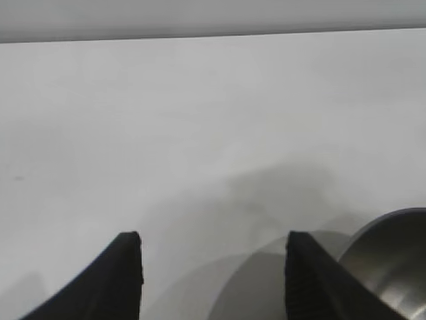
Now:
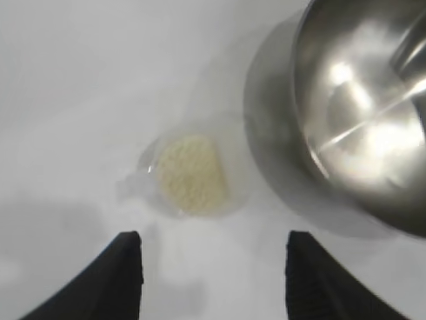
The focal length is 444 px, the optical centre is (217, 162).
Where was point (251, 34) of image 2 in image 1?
[207, 280]
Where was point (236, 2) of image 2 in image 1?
[192, 233]
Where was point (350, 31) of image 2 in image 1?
hidden
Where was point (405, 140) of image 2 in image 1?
out of view
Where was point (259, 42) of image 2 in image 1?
[216, 292]
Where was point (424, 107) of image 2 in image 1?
out of view
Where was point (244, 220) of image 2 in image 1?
out of view
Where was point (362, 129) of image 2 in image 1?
out of view
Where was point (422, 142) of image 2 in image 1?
out of view
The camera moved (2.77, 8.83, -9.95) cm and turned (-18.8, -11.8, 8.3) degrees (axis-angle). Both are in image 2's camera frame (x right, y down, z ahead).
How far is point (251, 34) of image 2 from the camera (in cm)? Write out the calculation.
In image 1: (207, 280)
Lens distortion: small
Without the rotation = (207, 280) rotated by (18.8, 11.8, -8.3) degrees = (305, 126)
Shift in y = 126 - 34 = 92 px
Pixels from centre = 126 - 162 = -36 px
Depth = (focal length × move down - pixels from centre × move ahead) / shift = (444 × 8.83 - (-36) × (-9.95)) / 92 = (3920.52 - 358.2) / 92 = 3562.32 / 92 = 38.7 cm
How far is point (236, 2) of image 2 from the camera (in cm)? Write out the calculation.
In image 1: (192, 233)
Lens distortion: small
Without the rotation = (192, 233) rotated by (18.8, 11.8, -8.3) degrees = (284, 82)
Shift in y = 82 - 2 = 80 px
Pixels from centre = 82 - 162 = -80 px
Depth = (focal length × move down - pixels from centre × move ahead) / shift = (444 × 8.83 - (-80) × (-9.95)) / 80 = (3920.52 - 796) / 80 = 3124.52 / 80 = 39.1 cm
